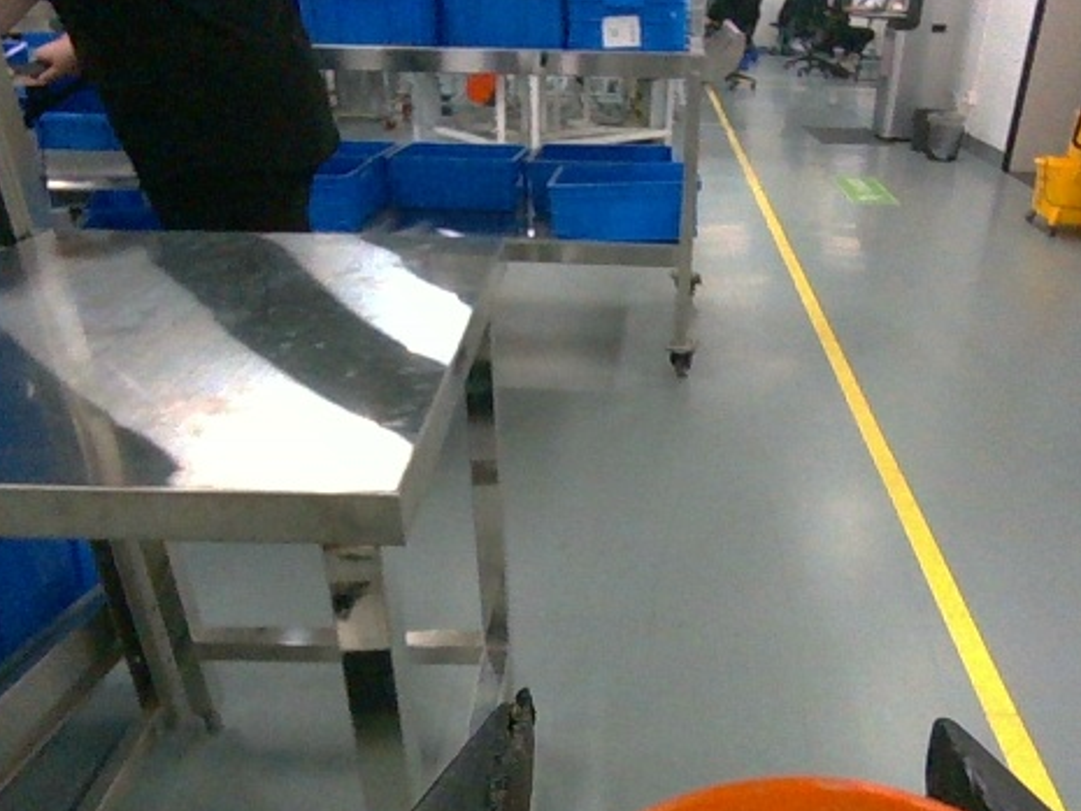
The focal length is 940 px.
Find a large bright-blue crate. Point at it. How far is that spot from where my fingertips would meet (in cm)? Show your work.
Where the fingertips would meet: pixel (696, 727), depth ≈ 10.1 cm
Large bright-blue crate: pixel (605, 19), depth ≈ 252.7 cm
Ahead = object depth - fingertip depth = 252.7 - 10.1 = 242.6 cm
Right of the fingertips ≈ -3.1 cm
Down from the fingertips ≈ -136.9 cm
Straight-line distance = sqrt(ahead^2 + right^2 + down^2) = sqrt(242.6^2 + (-3.1)^2 + (-136.9)^2) = 278.6 cm
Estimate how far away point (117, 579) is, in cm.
131.9
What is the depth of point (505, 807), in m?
0.077
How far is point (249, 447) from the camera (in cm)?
63.3
